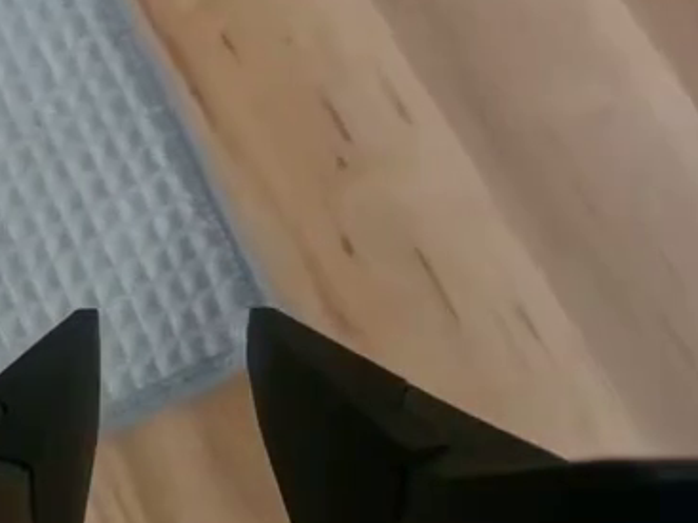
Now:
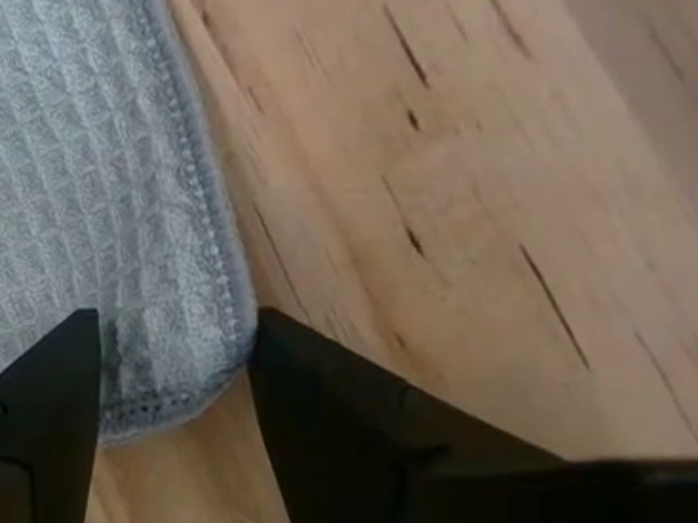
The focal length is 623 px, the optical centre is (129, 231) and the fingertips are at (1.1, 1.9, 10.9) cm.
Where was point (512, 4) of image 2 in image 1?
[396, 86]
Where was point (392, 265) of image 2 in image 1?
[333, 266]
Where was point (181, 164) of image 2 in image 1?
[194, 196]
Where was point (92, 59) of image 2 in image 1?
[106, 118]
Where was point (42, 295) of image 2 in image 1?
[59, 307]
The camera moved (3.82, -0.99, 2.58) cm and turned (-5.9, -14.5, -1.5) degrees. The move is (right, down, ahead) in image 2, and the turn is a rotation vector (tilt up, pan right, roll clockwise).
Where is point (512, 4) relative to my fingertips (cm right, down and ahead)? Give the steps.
Match in image 1: (396, 86)
Lens distortion: small
Without the rotation = (396, 86) rotated by (5.9, 14.5, 1.5) degrees = (630, -4)
Shift in x = 630 − 512 = 118 px
Pixels from centre = 630 − 129 = 501 px
Depth = (focal length × move right − pixels from centre × move ahead) / shift = (623 × 3.82 − 501 × 2.58) / 118 = (2379.86 − 1292.58) / 118 = 1087.28 / 118 = 9.2 cm
Right of the camera = (x − centre x) × depth / focal length = (512 − 129) × 9.2 / 623 = 5.7 cm
Down from the camera = (y − centre y) × depth / focal length = (4 − 231) × 9.2 / 623 = -3.4 cm
Offset = (right, down, depth) − fingertips = (5.7, -3.4, 9.2) − (1.1, 1.9, 10.9) = (4.6, -5.3, -1.7) cm
Between the fingers? no
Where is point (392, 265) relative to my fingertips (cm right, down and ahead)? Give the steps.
Match in image 1: (333, 266)
Lens distortion: small
Without the rotation = (333, 266) rotated by (5.9, 14.5, 1.5) degrees = (527, 210)
Shift in x = 527 − 392 = 135 px
Pixels from centre = 527 − 129 = 398 px
Depth = (focal length × move right − pixels from centre × move ahead) / shift = (623 × 3.82 − 398 × 2.58) / 135 = (2379.86 − 1026.84) / 135 = 1353.02 / 135 = 10.0 cm
Right of the camera = (x − centre x) × depth / focal length = (392 − 129) × 10.0 / 623 = 4.2 cm
Down from the camera = (y − centre y) × depth / focal length = (265 − 231) × 10.0 / 623 = 0.5 cm
Offset = (right, down, depth) − fingertips = (4.2, 0.5, 10.0) − (1.1, 1.9, 10.9) = (3.1, -1.4, -0.9) cm
Between the fingers? maybe
